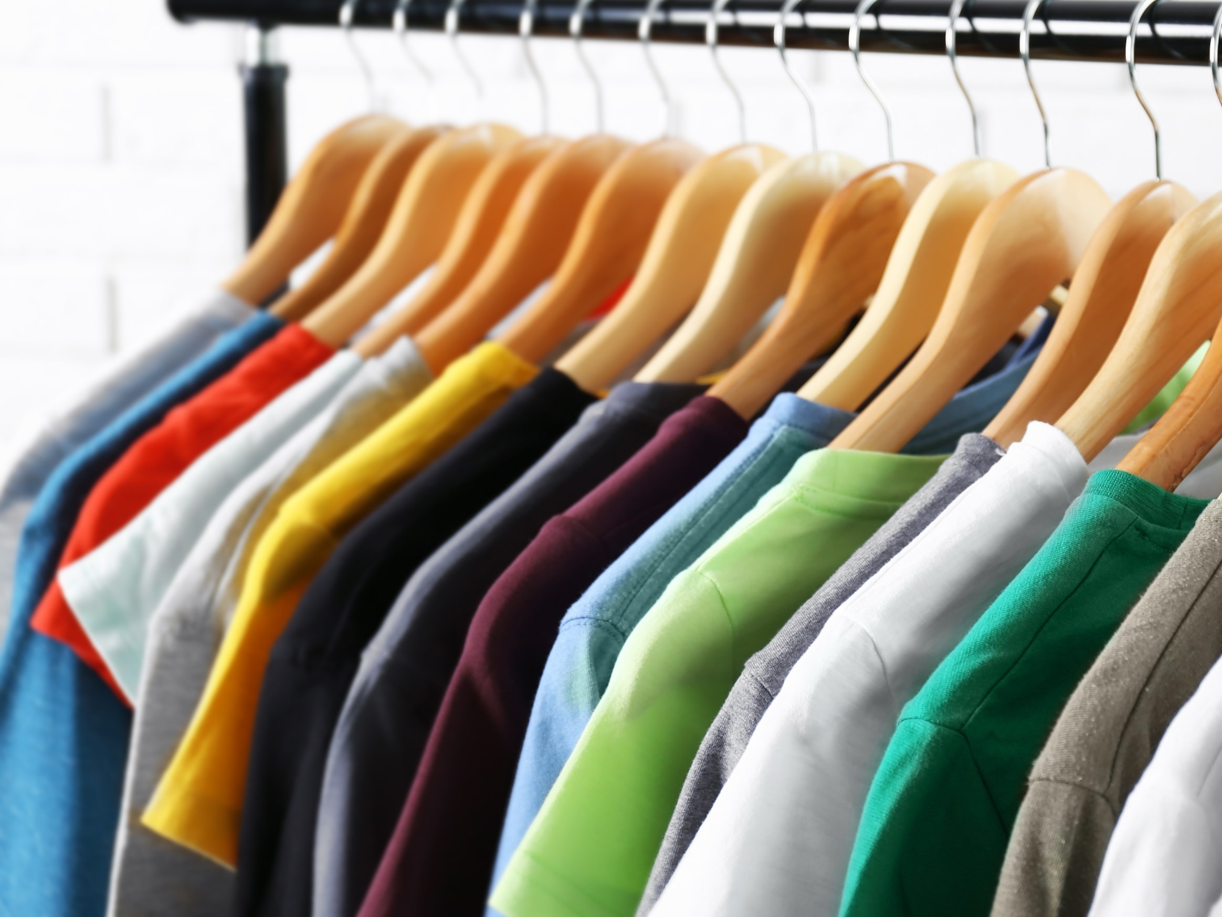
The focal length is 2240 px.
Along the viewing direction, how far away is the white t-shirt seen at (x=179, y=521)? No need to be exact. 4 ft
